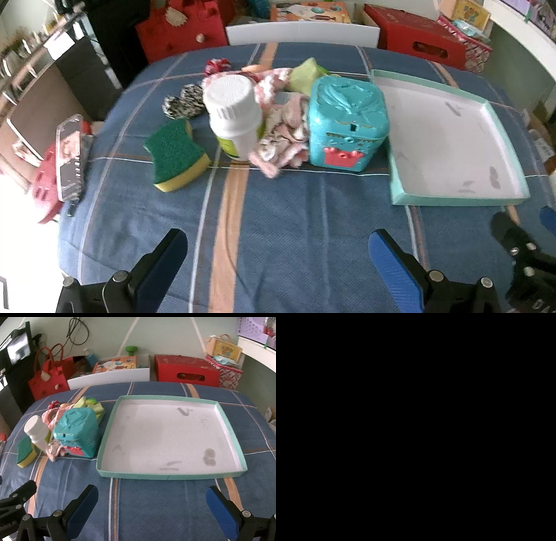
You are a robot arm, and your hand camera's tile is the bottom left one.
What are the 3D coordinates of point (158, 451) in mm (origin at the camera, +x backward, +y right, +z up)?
(-264, 41, -45)

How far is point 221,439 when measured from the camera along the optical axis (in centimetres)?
27.2

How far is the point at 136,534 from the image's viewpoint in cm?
15.2

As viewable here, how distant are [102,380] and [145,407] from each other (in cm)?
32.0

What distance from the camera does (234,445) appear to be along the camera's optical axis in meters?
0.241

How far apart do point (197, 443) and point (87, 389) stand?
1.575 feet

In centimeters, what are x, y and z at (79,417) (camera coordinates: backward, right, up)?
(-23.5, -11.5, 2.6)

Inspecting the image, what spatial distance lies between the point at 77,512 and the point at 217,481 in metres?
0.243

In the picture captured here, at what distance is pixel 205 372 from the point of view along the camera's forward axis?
55.8 cm

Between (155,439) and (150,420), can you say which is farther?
(150,420)

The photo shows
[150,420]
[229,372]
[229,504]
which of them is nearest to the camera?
[229,504]

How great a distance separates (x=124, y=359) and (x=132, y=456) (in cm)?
59.4

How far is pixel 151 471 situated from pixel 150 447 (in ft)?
0.183

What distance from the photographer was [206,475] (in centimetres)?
19.6

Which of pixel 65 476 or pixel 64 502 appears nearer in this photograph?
pixel 64 502

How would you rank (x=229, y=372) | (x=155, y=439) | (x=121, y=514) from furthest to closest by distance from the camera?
(x=229, y=372) > (x=155, y=439) > (x=121, y=514)

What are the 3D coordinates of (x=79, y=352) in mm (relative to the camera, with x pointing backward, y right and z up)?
(-716, -408, 540)

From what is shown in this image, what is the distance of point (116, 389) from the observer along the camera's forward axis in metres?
0.481

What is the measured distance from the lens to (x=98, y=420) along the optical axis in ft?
1.097

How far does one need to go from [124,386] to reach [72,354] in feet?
1.941

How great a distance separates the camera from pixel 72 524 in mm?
56

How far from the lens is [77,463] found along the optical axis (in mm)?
258

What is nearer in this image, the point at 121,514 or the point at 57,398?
the point at 121,514
